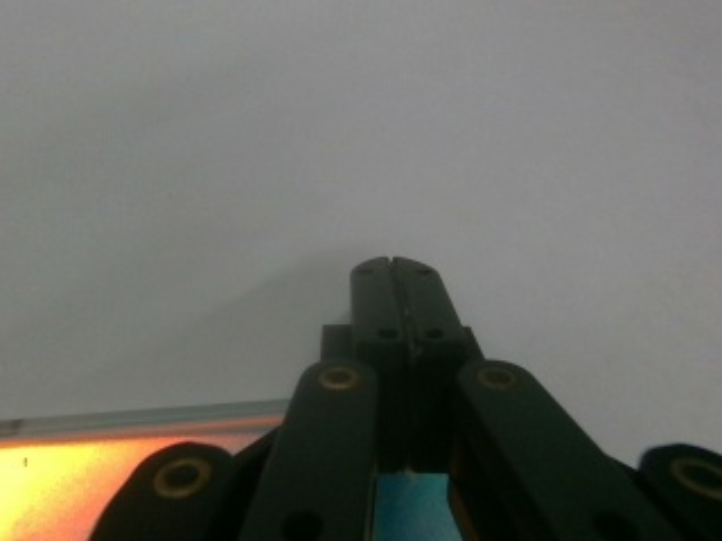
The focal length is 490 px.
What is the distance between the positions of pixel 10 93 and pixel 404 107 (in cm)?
10.3

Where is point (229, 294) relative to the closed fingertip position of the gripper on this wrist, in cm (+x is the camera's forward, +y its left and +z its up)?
(-0.4, 3.5, 0.2)

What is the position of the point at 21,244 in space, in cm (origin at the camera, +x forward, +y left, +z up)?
(10.4, 7.5, 0.6)

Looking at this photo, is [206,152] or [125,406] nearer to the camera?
[125,406]

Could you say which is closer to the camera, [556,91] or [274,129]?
[274,129]

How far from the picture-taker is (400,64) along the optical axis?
0.150m

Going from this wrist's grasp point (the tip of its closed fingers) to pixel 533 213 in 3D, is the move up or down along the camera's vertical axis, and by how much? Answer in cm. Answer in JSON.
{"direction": "up", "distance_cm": 2.4}

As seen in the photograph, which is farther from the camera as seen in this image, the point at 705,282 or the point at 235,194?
the point at 705,282

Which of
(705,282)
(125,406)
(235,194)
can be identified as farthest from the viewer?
(705,282)

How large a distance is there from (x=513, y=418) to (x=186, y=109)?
0.111 metres

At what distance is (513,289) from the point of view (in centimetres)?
12.6

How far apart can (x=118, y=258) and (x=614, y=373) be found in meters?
0.121

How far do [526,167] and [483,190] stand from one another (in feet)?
0.057

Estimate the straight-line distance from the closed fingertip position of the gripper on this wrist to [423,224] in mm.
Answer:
27

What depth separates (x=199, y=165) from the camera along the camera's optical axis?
12.1 cm

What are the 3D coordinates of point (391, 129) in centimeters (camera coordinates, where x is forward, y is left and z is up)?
(13.9, -0.8, 4.0)

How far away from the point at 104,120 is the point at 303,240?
0.059 metres

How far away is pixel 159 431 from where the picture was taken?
91 mm

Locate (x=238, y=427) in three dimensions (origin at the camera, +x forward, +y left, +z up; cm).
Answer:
(9.1, 2.3, -2.9)

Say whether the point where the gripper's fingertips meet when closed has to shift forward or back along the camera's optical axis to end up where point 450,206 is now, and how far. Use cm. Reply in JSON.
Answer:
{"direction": "forward", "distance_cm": 1.9}

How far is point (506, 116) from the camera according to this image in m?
0.151

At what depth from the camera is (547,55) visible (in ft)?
0.547

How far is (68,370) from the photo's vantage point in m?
0.096

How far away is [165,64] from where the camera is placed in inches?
5.18

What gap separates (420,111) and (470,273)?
0.171 ft

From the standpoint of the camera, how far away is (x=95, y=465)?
80mm

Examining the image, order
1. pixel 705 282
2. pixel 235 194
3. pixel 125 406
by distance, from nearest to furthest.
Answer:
1. pixel 125 406
2. pixel 235 194
3. pixel 705 282
